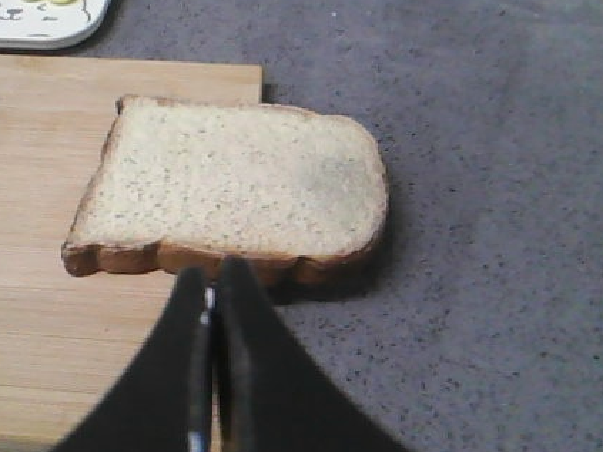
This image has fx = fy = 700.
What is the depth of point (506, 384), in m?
0.277
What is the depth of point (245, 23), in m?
0.491
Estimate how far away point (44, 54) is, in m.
0.463
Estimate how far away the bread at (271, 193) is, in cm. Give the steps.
Real size ≈ 13.4 cm
Opposite edges: (90, 184), (386, 200)
Size in the image = √((386 − 90)² + (200 − 184)²) = 296 px
Depth = focal length × real size ÷ size in the image = 700 × 13.4 ÷ 296 = 31.7 cm
